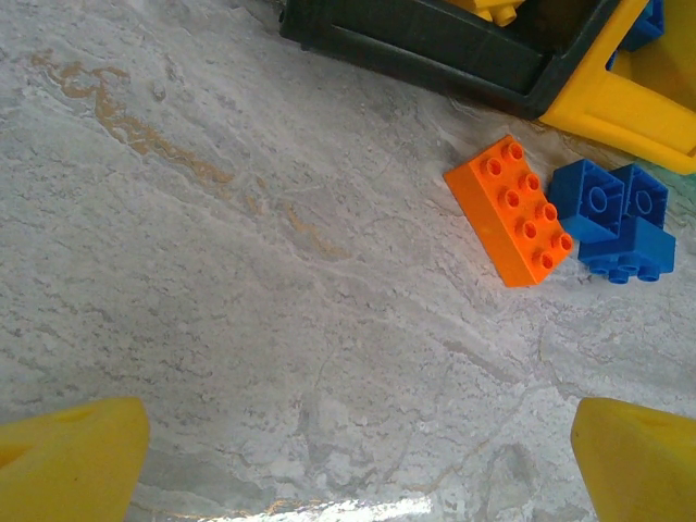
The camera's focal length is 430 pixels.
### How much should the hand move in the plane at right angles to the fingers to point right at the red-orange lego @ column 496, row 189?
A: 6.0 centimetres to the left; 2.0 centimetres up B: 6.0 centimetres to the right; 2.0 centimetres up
B

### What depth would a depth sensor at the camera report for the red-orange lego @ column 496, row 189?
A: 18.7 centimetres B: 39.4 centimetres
A

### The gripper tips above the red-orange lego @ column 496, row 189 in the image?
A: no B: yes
A

